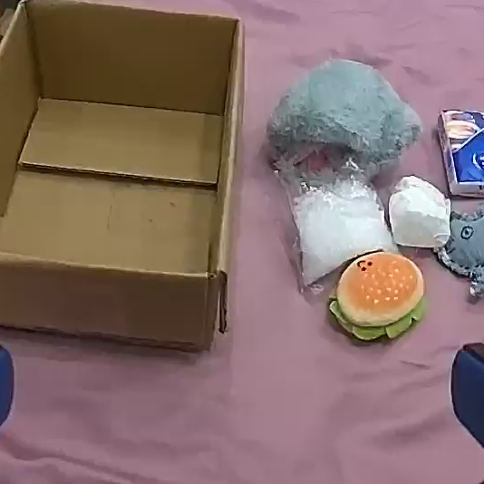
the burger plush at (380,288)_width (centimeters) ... 5.4
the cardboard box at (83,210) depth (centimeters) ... 43.7
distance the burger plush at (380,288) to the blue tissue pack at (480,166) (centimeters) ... 13.6
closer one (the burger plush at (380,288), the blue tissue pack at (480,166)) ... burger plush
